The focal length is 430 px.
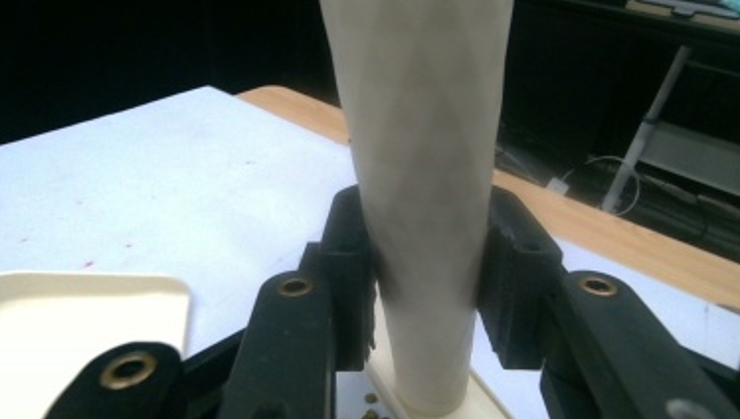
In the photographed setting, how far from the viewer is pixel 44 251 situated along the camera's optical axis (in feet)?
0.888

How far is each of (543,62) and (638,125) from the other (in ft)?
1.338

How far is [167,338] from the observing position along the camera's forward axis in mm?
226

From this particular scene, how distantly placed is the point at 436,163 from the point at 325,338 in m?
0.031

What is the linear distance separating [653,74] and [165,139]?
141.7cm

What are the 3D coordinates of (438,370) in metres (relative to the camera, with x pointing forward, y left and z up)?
(0.105, -0.017, -0.040)

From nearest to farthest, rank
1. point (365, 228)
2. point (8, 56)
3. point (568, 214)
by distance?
point (365, 228), point (568, 214), point (8, 56)

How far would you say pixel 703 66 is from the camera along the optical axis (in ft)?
3.917

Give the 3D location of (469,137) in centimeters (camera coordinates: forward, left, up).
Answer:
(6.6, -1.5, 1.1)

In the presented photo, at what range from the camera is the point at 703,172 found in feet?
4.260

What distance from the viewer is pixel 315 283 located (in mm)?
74

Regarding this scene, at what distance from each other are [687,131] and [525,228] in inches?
60.73

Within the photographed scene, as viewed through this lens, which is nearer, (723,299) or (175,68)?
(723,299)

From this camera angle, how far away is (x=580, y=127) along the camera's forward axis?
4.995 ft

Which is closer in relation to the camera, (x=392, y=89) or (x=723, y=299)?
(x=392, y=89)

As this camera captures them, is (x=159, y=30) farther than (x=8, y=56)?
Yes

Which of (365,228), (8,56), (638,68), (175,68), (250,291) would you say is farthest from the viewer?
(638,68)

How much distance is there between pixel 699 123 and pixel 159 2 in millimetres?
1546

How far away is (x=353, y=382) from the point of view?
0.212 meters

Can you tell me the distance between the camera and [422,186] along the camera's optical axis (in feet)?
0.231

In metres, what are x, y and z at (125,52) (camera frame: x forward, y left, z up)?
(1.037, 0.581, 0.375)

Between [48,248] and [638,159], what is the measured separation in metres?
1.522

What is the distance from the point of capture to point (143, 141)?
39.1 centimetres
